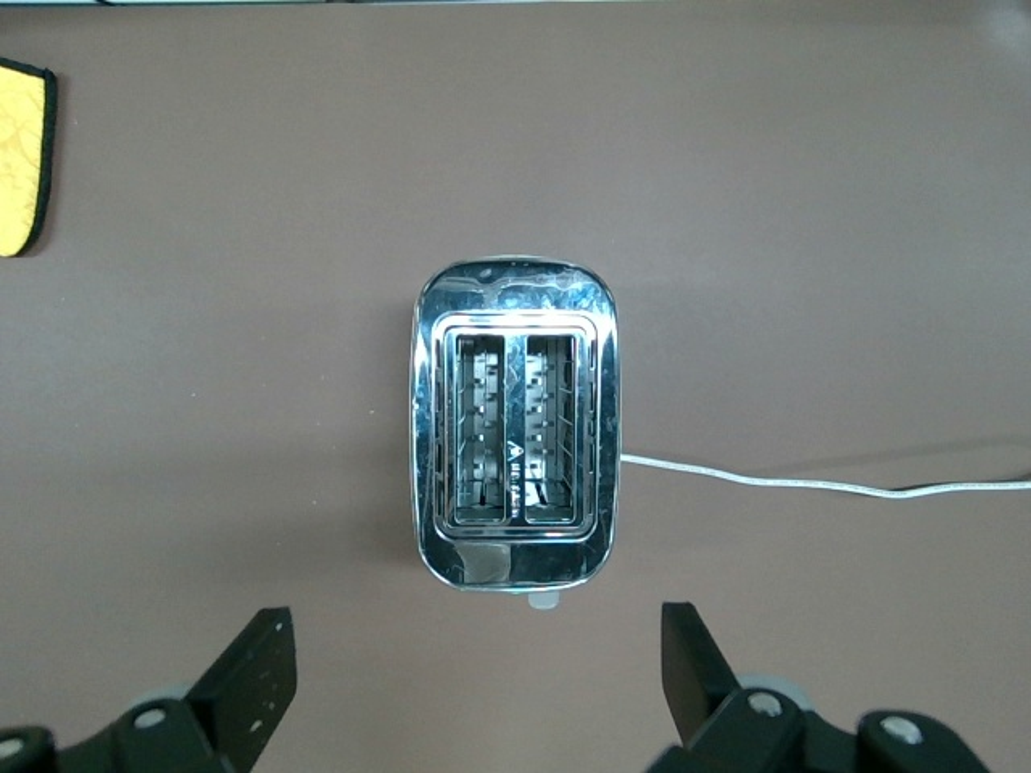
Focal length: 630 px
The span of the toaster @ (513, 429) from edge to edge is 153mm.
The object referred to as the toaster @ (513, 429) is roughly 245mm long.
